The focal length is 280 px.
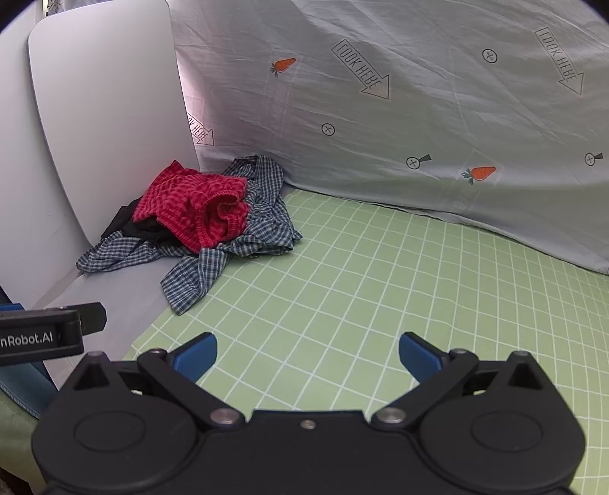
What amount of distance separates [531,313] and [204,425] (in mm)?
487

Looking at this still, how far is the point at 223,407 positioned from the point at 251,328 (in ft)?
1.051

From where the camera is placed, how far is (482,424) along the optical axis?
44 millimetres

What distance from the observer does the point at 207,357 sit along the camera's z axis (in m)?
0.111

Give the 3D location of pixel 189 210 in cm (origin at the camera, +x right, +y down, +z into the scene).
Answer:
(-22.6, -9.0, 48.4)

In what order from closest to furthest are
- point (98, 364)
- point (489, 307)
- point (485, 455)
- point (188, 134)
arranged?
1. point (485, 455)
2. point (98, 364)
3. point (489, 307)
4. point (188, 134)

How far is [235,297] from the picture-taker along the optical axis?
407 mm

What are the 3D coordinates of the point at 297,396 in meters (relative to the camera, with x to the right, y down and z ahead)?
(-0.015, 0.155, 0.289)

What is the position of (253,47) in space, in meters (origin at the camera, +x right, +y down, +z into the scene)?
(-0.132, -0.488, 0.504)

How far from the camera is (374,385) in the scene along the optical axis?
0.293m

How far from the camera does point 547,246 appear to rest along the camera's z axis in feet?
1.491

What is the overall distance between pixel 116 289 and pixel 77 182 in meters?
0.250

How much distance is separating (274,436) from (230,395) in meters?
0.286

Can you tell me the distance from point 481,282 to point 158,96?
0.803 m

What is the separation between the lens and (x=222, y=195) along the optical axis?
465 mm

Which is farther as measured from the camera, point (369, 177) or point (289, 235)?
point (369, 177)

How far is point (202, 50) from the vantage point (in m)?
0.535

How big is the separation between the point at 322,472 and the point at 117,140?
27.09 inches

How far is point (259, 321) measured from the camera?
37.5cm

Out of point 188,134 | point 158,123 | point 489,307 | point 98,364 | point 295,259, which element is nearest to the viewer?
point 98,364

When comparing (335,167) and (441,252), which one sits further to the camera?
(335,167)

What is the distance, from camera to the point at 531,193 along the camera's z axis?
0.430 m

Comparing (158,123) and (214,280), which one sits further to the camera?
(158,123)
